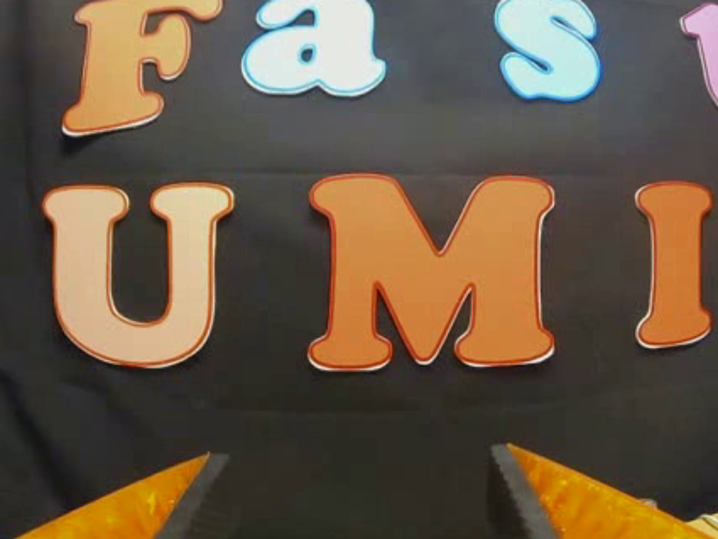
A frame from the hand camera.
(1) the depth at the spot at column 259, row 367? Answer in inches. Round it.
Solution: Somewhere near 29 in.
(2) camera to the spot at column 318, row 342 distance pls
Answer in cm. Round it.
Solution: Somewhere near 72 cm.
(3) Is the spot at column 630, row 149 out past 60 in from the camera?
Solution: no
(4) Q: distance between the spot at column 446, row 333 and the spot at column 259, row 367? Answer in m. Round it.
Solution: Around 0.26 m.
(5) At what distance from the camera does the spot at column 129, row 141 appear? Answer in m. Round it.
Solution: Roughly 0.73 m from the viewpoint.
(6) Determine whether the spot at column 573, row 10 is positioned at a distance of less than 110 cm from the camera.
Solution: yes
